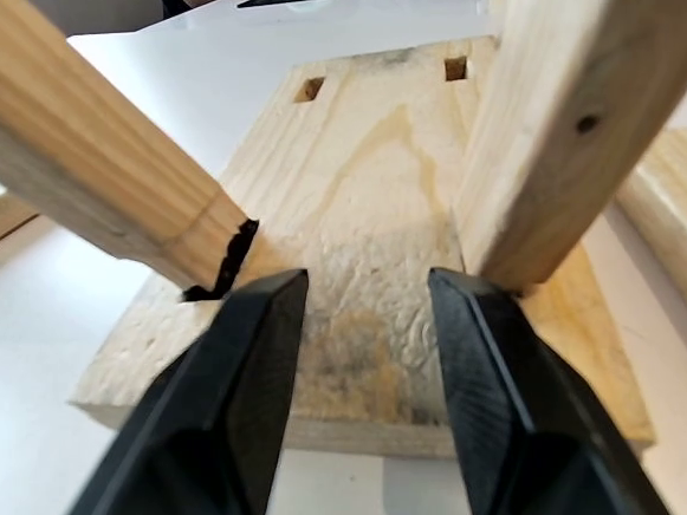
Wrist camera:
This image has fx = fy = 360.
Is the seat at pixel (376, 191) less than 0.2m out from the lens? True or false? True
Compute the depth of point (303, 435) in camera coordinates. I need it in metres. 0.097m
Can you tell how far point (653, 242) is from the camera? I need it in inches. 4.9in
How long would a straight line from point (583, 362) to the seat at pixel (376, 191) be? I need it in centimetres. 8.7cm
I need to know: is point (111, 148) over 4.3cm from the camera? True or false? True
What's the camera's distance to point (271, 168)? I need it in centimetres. 17.2cm
